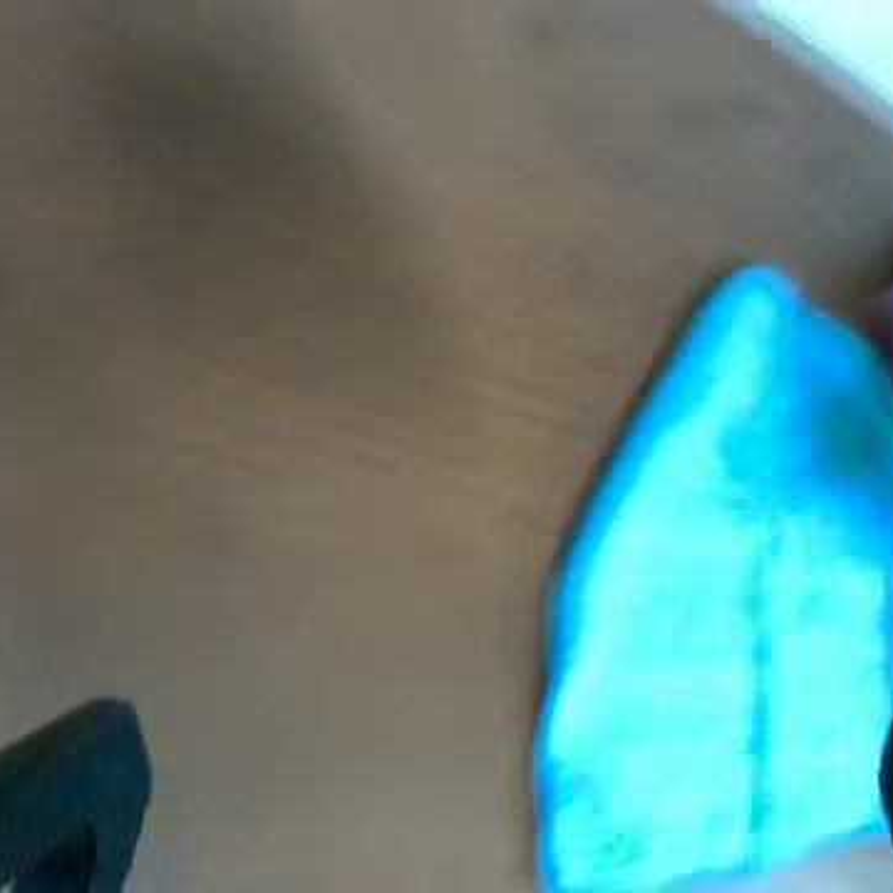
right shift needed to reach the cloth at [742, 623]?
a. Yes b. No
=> a
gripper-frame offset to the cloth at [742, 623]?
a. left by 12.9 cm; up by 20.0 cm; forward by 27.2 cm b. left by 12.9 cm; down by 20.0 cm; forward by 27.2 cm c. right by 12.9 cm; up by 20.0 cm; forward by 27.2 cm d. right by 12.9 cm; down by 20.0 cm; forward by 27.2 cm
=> d
